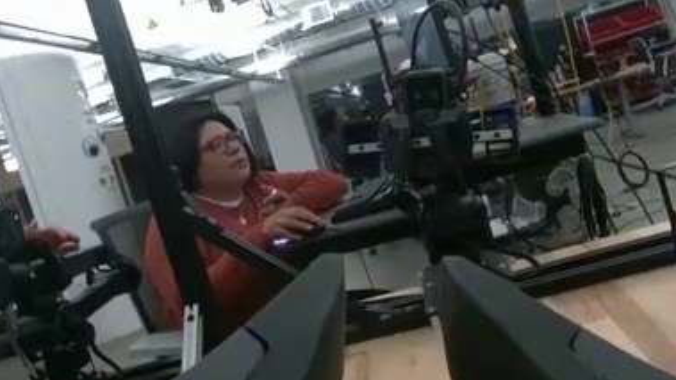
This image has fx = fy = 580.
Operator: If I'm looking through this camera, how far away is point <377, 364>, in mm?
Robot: ~707 mm.
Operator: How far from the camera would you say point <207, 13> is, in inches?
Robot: ~174.7 in.
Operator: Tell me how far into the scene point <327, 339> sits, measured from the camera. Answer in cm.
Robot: ~7.6 cm.
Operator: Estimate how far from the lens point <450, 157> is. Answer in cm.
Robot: ~59.2 cm.
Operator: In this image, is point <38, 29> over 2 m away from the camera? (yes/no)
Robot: Yes.
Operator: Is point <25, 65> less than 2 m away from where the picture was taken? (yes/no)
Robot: No.
